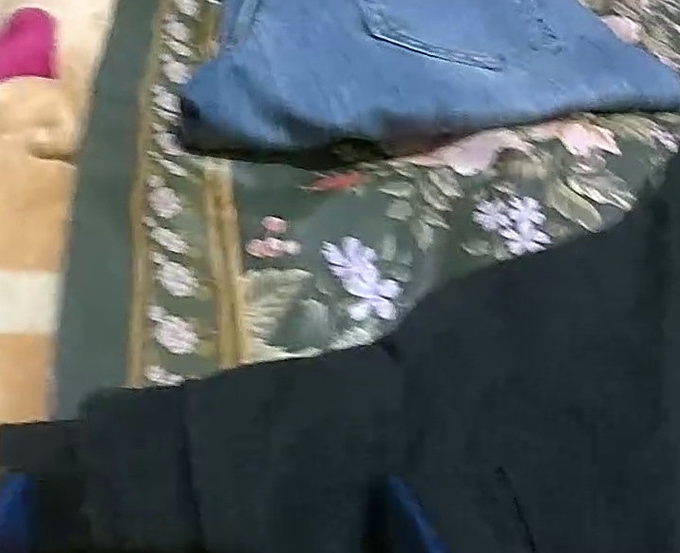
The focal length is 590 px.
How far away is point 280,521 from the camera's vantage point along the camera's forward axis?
10.0cm

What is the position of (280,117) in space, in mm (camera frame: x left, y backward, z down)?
(21, -214, -60)

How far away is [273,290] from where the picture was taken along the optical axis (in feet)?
0.602

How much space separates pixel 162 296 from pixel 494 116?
15.6 cm

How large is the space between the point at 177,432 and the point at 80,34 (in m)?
0.199

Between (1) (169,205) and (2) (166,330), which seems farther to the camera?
(1) (169,205)

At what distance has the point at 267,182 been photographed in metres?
0.215

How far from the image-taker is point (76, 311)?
14.2 cm

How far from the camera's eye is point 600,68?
10.27 inches

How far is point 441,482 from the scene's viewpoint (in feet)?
0.350

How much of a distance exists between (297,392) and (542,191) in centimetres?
13.4

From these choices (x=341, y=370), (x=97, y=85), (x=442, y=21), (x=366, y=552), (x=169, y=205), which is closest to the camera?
(x=366, y=552)

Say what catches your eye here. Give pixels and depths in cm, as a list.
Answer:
- flowered bed [300, 266]: 18.8 cm
- black pants [585, 428]: 12.2 cm

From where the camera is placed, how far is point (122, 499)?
97 mm

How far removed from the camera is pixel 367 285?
0.187 m

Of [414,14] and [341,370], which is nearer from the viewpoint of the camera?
[341,370]

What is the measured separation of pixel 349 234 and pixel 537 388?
8.9 centimetres

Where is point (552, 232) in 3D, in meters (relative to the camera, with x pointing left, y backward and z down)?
(-0.075, -0.195, -0.016)
